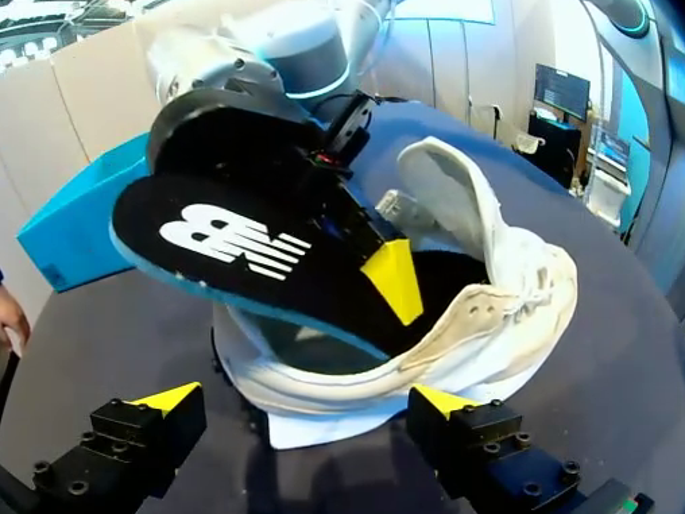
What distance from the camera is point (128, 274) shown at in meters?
0.325

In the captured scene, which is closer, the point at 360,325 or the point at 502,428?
the point at 502,428

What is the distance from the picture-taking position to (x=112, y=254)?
31.1cm

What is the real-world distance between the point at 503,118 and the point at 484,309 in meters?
2.049

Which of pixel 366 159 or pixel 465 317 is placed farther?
pixel 366 159

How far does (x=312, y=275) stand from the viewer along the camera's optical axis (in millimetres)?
111

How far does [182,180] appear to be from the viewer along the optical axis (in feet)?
0.357

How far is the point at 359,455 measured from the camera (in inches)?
6.09

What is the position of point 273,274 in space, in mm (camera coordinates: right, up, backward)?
(-24, -6, -97)

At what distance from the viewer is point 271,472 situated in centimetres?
14.6

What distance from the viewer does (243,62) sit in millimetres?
169

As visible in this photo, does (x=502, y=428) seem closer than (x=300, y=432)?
Yes

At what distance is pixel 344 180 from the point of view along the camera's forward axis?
155 millimetres

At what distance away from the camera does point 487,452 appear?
5.2cm

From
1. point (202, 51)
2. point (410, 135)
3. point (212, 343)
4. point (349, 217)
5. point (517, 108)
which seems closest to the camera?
point (349, 217)

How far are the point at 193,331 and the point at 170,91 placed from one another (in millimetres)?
222

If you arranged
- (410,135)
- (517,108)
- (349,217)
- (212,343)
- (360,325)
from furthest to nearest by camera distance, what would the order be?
(517,108) → (410,135) → (212,343) → (349,217) → (360,325)

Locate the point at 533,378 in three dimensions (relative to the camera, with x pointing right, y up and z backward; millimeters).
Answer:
(158, -91, -177)

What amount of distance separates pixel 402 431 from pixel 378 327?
10.2 centimetres

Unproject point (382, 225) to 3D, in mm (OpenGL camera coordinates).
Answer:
(20, 15, -141)

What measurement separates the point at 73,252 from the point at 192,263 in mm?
411

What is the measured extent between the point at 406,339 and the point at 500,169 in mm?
459

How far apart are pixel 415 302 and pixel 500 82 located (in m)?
2.508
